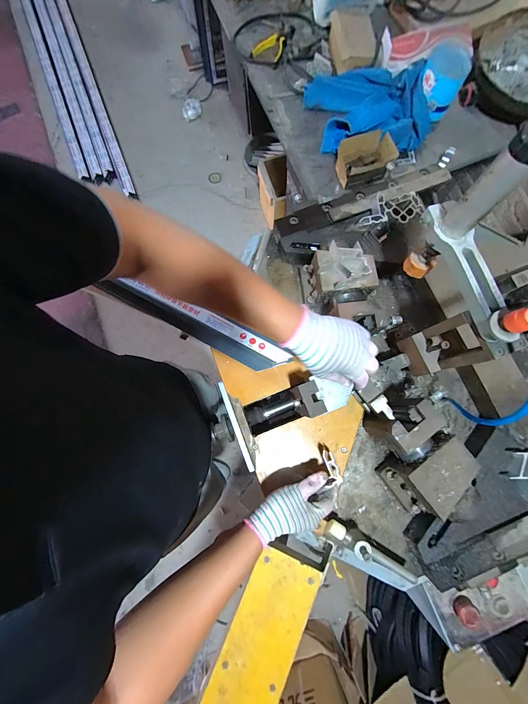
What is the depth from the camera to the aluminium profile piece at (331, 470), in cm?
46.7
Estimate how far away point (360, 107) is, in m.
0.728
